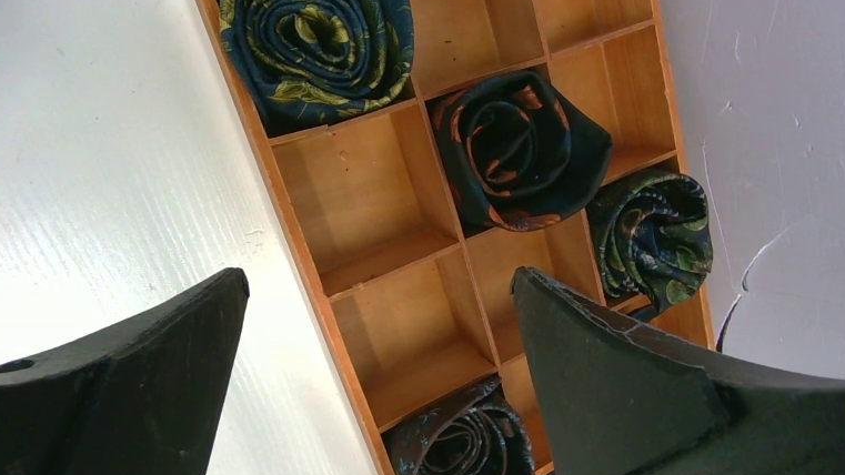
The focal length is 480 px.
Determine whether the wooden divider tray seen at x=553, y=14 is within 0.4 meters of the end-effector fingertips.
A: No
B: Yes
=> B
